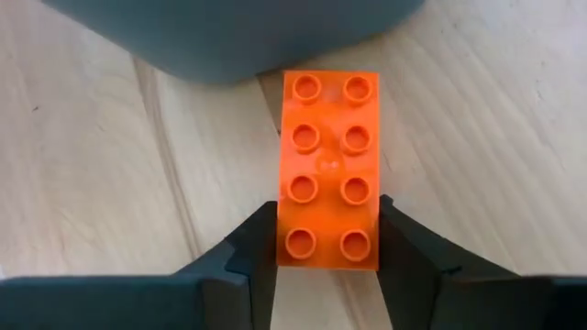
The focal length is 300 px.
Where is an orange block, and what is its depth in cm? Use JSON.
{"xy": [328, 165], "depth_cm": 9.2}
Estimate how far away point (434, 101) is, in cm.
10.7
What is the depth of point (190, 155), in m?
0.111
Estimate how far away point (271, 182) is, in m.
0.107
